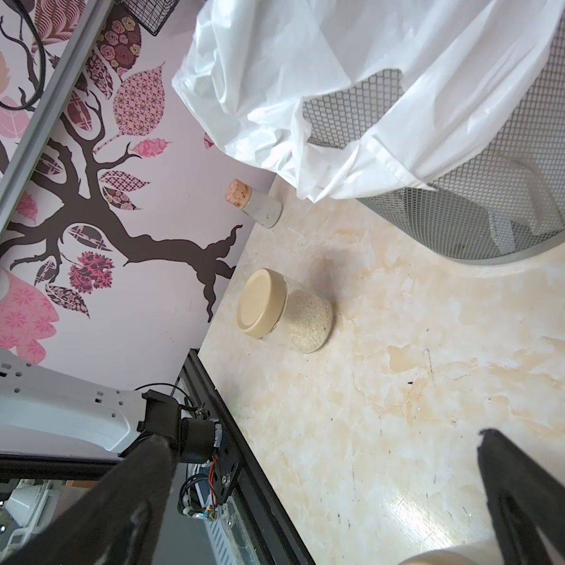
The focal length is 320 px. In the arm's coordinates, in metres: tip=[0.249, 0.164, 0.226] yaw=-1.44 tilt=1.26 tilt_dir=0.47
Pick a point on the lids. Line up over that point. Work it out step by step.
Lids: pixel (261, 303)
Where the gripper would land: (554, 498)
Offset right in the picture ≈ -0.217 m
Offset up in the picture ≈ 0.189 m
Picture right, in the arm's axes = (cos(yaw), sin(yaw)) = (cos(-1.44), sin(-1.44)) = (0.130, -0.991)
Picture up, in the arm's axes = (-sin(yaw), cos(yaw)) = (0.991, 0.130)
Move = offset right * picture right + offset up * picture up = -0.217 * (0.130, -0.991) + 0.189 * (0.991, 0.130) = (0.159, 0.240) m
Goal = tip + move = (0.249, 0.164) + (0.159, 0.240) = (0.408, 0.404) m
Length of the move = sqrt(0.159^2 + 0.240^2) = 0.288 m
Lined up already (within 0.02 m)? 0.288 >= 0.02, so no
